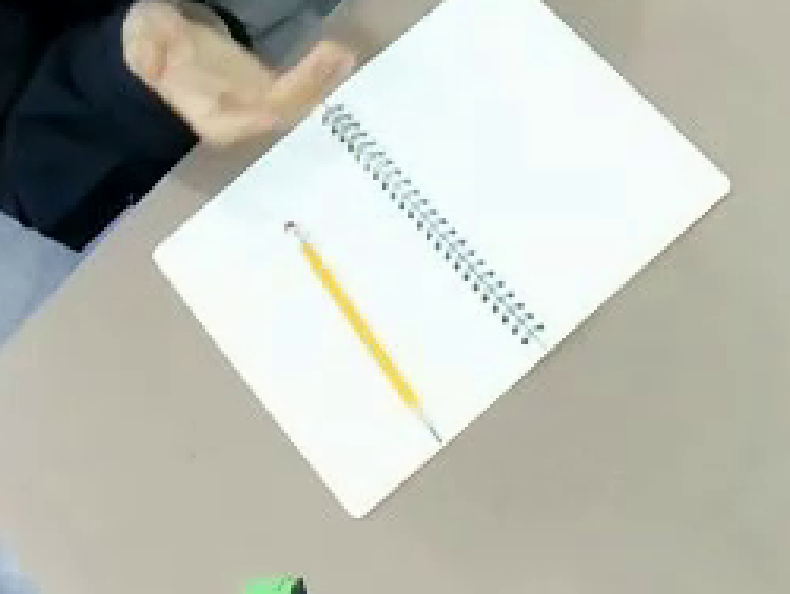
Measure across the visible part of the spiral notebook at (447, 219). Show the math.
True span: about 27.8 cm
Edge pixels: (253, 389), (615, 72)
Span in the image = sqrt((615 - 253)^2 + (389 - 72)^2) = 481 px
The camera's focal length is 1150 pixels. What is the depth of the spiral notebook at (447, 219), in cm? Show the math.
Distance from the camera = focal length * true span / span in the image = 1150 * 27.8 / 481 = 66.5 cm
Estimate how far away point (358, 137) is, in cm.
67.5
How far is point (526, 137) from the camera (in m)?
0.66
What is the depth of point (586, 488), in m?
0.60
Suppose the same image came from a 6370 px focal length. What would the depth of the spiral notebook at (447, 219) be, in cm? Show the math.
Distance from the camera = focal length * true span / span in the image = 6370 * 27.8 / 481 = 368.2 cm
